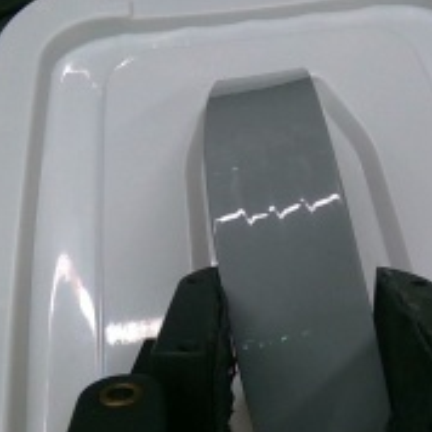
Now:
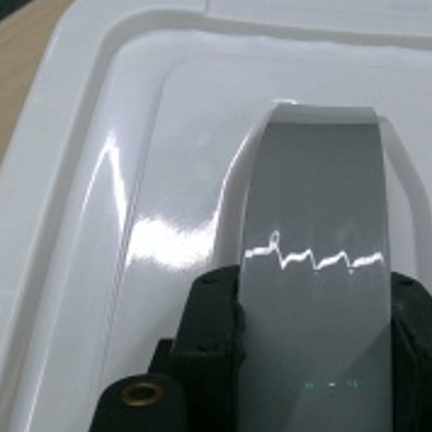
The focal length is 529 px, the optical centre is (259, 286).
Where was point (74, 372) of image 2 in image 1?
out of view
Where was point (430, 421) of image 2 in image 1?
on the gripper
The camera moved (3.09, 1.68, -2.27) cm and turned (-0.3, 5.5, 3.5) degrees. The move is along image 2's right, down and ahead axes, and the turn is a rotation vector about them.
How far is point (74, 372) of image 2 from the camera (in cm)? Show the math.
Match in image 1: out of view, so can't triangulate
Depth by eye ≈ 14.2 cm
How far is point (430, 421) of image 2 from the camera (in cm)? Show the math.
Match in image 1: it moves with the camera, so can't triangulate
Depth by eye ≈ 7.9 cm
